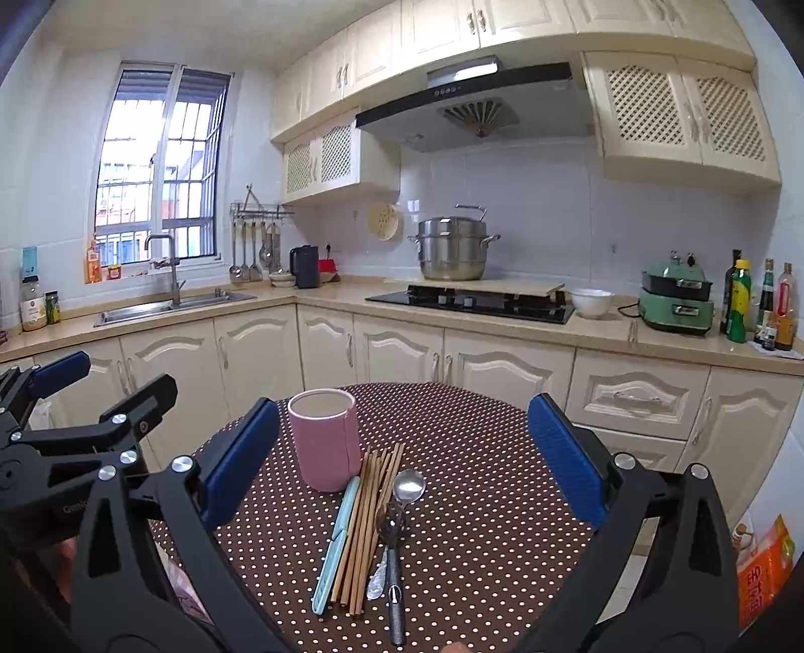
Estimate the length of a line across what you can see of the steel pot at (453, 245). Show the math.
Actual size ≈ 30.5 cm
Edge pixels: (419, 264), (486, 233)
Size in the image = √((486 - 419)² + (264 - 233)²) = 74 px
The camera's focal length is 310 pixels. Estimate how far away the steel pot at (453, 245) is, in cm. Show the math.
Depth = focal length × actual size / size in the image = 310 × 30.5 / 74 = 127.8 cm
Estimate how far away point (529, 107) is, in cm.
87.9
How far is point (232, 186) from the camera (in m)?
1.610
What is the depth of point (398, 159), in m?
1.651
